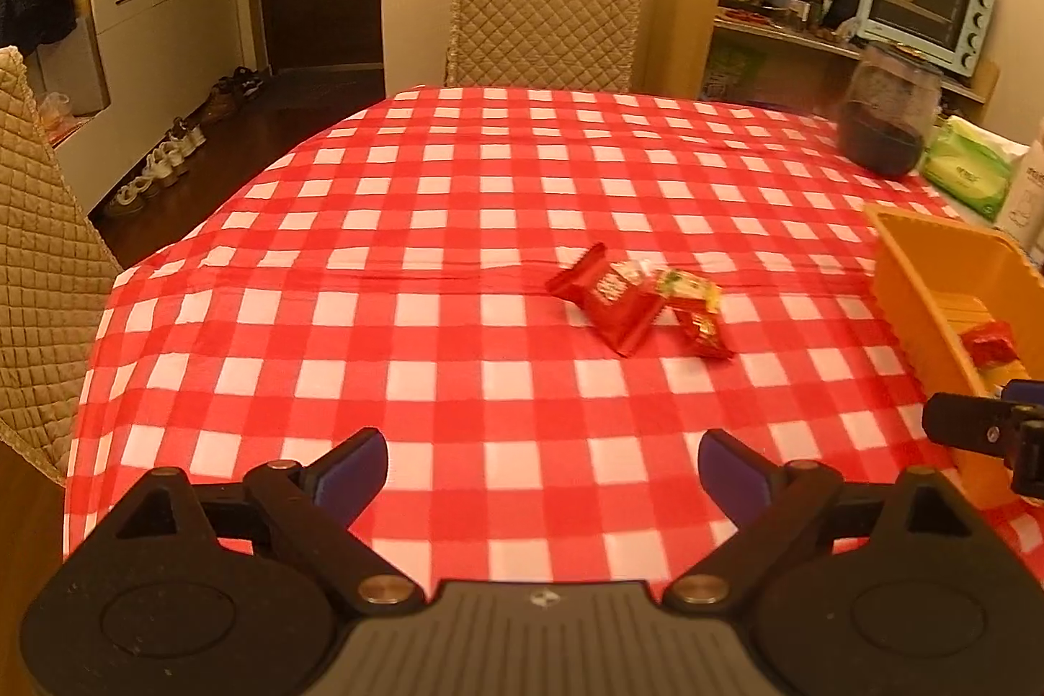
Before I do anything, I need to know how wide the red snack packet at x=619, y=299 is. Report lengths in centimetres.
That'd be about 6.2 centimetres.

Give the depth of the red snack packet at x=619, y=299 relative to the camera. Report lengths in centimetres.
It's about 32.7 centimetres away.

